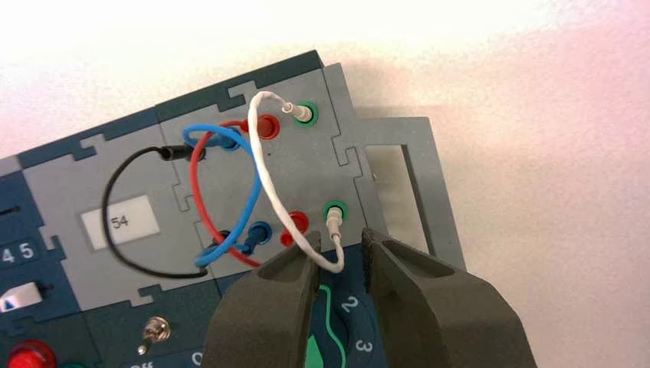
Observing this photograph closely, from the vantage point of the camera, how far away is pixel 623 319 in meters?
0.260

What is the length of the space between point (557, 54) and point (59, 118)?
0.410m

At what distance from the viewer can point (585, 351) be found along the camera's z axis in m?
0.268

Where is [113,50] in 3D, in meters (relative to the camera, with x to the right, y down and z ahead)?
(-0.177, -0.113, 0.272)

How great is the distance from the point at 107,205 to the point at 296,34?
17.9cm

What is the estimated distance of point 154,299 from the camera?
0.205m

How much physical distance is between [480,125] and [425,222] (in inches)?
4.44

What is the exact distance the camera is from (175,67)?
0.268 metres

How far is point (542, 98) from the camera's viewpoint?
24.1cm

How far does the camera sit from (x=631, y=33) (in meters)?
0.227

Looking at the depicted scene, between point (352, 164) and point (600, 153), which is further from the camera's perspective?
point (600, 153)

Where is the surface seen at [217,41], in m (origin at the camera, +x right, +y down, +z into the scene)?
(-0.085, -0.116, 0.261)

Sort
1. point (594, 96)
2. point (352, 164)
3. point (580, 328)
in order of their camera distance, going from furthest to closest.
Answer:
1. point (580, 328)
2. point (594, 96)
3. point (352, 164)

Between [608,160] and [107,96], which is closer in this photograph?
[608,160]

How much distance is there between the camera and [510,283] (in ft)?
0.873

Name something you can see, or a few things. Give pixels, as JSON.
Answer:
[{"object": "white wire", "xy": [264, 170]}]

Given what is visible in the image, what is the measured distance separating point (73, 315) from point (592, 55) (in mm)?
402

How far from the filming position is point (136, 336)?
0.211 meters
